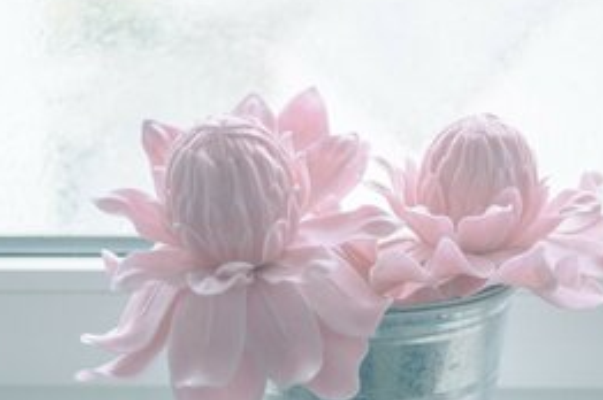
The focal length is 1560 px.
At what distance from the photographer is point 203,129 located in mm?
638

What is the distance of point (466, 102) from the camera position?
88 centimetres

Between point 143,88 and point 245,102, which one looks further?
point 143,88

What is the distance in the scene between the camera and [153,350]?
641 millimetres

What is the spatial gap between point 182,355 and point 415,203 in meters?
0.14

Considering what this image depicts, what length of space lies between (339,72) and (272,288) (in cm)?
28

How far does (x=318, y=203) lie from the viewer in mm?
676

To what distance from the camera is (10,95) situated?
0.90m

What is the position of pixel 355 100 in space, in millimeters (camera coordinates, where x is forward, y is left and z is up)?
(884, -31, 57)

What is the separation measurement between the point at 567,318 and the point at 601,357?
29mm

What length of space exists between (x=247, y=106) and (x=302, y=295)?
0.11 m

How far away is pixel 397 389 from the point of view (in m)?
0.67

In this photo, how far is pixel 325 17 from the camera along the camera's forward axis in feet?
2.87

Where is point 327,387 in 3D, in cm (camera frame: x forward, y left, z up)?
(63, -1, -8)

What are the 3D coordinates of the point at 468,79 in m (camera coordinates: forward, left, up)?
(0.88, -0.09, 0.07)

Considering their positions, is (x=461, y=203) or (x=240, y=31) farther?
(x=240, y=31)

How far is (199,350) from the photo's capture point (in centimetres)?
62

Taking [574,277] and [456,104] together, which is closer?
[574,277]

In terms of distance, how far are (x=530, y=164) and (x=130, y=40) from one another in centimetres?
30

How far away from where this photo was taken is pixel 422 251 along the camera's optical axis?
67cm

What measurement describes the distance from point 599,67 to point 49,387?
0.36 m
